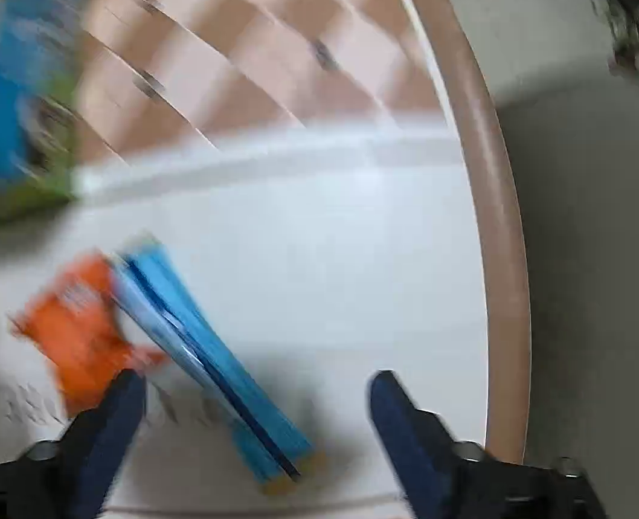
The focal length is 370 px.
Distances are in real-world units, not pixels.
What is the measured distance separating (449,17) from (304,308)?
0.29 metres

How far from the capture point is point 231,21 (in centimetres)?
25.6

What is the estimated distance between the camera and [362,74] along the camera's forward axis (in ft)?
0.86

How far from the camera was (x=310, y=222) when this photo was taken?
25.3cm

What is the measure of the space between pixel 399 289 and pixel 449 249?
0.05 m

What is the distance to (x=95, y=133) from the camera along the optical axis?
0.24 m

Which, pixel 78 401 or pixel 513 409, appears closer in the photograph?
pixel 78 401

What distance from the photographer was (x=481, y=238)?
0.27 m

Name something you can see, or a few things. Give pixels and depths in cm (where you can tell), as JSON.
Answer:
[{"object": "blue packet", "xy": [209, 350], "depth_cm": 23.7}, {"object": "checkered pink cloth", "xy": [227, 31], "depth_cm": 25.5}, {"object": "orange packet", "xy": [77, 325]}]

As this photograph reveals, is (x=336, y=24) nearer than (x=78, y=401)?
No

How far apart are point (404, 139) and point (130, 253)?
0.22 m

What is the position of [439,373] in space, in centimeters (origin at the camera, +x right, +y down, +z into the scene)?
(9.1, 8.1, 25.6)

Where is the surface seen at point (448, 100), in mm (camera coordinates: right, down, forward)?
(108, -127, 270)

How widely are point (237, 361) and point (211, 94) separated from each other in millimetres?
195

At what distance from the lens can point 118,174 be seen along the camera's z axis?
24.2cm

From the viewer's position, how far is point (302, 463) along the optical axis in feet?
0.80

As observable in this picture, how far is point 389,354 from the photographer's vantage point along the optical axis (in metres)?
0.25
